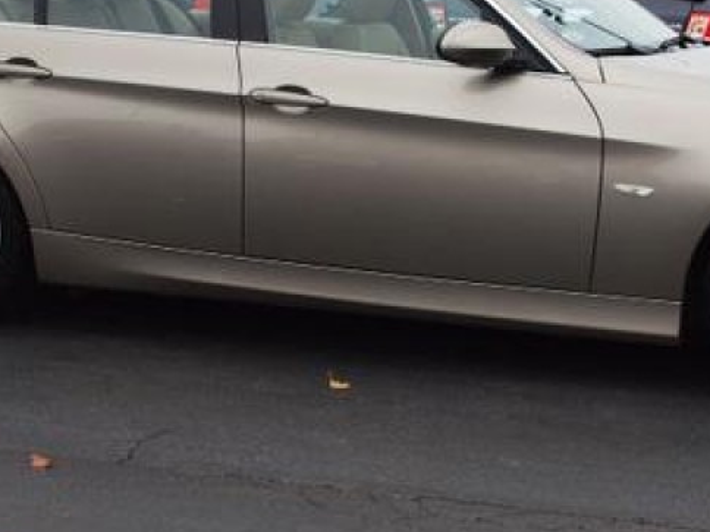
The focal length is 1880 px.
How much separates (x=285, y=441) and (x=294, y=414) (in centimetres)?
32

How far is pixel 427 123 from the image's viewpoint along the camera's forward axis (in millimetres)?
5927

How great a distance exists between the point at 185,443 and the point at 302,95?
131 cm

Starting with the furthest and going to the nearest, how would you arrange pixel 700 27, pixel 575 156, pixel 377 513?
pixel 700 27 > pixel 575 156 > pixel 377 513

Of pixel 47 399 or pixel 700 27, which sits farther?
pixel 700 27

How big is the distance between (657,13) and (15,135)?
164 inches

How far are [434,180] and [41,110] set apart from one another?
1.43m

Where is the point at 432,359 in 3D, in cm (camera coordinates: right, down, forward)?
(26, 32, 639)

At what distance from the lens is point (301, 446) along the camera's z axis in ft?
17.5

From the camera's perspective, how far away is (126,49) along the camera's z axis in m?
6.37

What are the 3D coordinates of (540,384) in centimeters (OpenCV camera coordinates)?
(60, 38, 606)

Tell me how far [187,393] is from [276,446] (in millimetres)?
673

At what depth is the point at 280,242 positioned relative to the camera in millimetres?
6177

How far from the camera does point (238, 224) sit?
20.4 ft

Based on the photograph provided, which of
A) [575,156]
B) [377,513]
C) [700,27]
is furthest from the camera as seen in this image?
[700,27]

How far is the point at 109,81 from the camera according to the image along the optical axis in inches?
249

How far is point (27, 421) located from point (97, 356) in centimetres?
84

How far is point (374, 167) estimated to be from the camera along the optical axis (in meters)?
5.99

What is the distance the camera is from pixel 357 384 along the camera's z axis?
6.05m

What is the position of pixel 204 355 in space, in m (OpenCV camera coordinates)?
(-0.51, 0.30, 6.43)

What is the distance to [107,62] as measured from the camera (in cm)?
636

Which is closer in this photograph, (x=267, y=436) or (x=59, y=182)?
(x=267, y=436)
